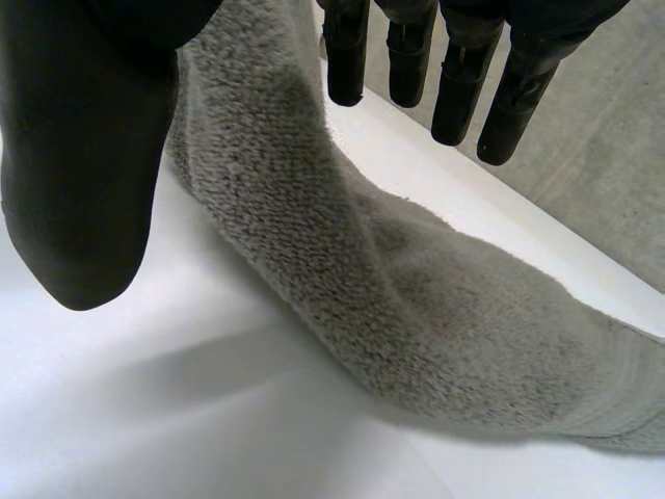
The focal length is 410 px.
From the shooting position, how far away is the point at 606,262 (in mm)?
546

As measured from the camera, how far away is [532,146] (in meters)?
0.627

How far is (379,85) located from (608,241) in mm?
488

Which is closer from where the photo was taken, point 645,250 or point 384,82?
point 645,250

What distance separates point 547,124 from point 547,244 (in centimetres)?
21.8

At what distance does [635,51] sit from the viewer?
52.8 cm

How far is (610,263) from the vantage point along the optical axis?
1.798 feet

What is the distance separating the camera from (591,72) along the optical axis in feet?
1.848

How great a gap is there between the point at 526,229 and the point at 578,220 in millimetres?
141

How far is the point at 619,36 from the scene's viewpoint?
0.538m

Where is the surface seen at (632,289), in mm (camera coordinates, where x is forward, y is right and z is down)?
(498, 373, 53)

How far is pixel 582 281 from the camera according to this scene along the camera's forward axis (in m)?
0.451

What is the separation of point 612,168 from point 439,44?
352 mm

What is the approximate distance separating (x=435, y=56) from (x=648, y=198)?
0.402 metres

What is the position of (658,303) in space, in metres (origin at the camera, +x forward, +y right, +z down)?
(0.497, 0.404, 0.070)

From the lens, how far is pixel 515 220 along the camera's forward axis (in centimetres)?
52.4

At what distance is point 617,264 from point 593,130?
7.48 inches

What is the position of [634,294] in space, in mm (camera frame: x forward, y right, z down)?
(486, 366, 58)

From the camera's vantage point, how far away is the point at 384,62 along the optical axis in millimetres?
794
